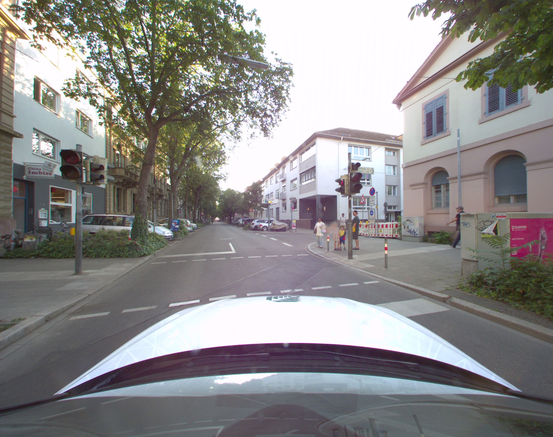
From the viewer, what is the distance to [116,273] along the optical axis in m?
5.81

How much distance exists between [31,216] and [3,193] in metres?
2.27

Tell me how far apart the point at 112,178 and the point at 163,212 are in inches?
1328

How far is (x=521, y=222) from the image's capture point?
4380 millimetres

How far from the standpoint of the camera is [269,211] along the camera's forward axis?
148 feet

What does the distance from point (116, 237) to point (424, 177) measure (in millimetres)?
15650

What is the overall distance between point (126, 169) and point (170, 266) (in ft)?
17.3

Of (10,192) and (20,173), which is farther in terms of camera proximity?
(20,173)

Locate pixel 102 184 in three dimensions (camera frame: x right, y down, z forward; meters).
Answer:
(-5.11, -0.92, 5.94)

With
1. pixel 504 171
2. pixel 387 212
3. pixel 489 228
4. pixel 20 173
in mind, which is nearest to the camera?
pixel 489 228

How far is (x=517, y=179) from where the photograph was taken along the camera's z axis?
8.24 meters

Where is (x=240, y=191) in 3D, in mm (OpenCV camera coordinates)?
(-12068, -7885, 63276)

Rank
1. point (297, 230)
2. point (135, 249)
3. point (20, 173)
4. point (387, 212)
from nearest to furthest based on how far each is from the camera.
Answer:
point (135, 249), point (20, 173), point (297, 230), point (387, 212)

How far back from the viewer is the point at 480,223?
4615 mm

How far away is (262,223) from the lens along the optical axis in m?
24.8

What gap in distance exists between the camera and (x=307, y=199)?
28.4 m

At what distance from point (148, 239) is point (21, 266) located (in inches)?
145

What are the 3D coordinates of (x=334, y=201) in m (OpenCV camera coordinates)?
(6.37, -1.85, 24.44)

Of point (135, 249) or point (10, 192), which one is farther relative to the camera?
point (10, 192)

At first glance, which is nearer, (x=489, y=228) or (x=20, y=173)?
(x=489, y=228)

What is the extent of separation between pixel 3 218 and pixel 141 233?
6.07m

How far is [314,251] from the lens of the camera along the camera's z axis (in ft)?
30.5

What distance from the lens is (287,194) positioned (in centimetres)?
3307
